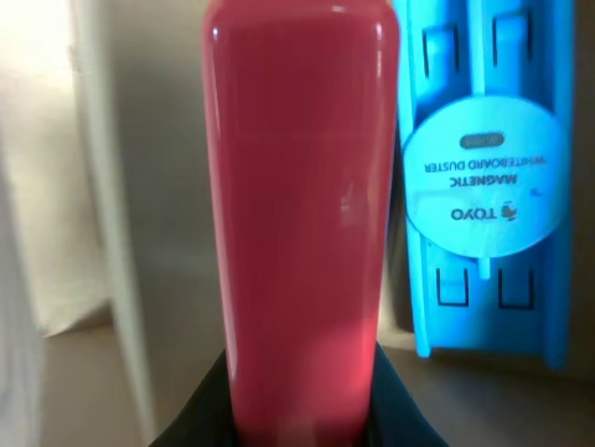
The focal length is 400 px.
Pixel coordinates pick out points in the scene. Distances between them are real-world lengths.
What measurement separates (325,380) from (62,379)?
0.17 m

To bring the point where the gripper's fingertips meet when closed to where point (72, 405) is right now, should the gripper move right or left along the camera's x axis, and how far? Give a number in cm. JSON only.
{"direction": "left", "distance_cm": 9.1}

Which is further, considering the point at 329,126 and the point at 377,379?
the point at 377,379

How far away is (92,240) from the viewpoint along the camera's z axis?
22.1 cm

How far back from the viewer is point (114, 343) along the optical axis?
21.1 cm

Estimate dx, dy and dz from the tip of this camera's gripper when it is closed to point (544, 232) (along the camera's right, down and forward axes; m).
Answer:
(0.082, -0.031, 0.035)

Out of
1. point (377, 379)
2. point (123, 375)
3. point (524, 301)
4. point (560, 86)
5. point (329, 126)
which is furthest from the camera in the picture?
point (123, 375)

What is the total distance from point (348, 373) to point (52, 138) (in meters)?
0.20

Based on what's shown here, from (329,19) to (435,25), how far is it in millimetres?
110

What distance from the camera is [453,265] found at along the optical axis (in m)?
0.15

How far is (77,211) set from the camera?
21.4 centimetres

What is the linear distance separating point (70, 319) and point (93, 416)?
3.24 inches

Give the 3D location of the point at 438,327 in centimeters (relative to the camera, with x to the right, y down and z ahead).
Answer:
(5.6, 4.2, 16.2)

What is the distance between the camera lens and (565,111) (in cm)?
12.3

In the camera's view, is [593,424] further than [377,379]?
Yes

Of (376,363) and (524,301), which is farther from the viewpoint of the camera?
(524,301)

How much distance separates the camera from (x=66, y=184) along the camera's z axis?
208mm

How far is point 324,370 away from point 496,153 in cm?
10.0

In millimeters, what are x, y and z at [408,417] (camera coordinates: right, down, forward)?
(17, 30, 61)

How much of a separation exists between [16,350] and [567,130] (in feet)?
1.17

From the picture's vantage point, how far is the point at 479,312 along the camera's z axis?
155 millimetres

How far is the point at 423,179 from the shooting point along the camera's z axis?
13.9 centimetres

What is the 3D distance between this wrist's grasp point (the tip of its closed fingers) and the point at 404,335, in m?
0.10

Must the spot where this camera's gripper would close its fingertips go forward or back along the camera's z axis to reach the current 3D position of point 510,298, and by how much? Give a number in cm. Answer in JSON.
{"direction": "forward", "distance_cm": 5.4}

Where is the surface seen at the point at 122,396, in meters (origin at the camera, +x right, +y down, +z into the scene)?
(-0.075, 0.074, 0.170)

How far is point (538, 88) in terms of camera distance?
0.416 feet

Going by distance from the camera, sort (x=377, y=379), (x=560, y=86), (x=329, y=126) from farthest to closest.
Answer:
1. (x=560, y=86)
2. (x=377, y=379)
3. (x=329, y=126)
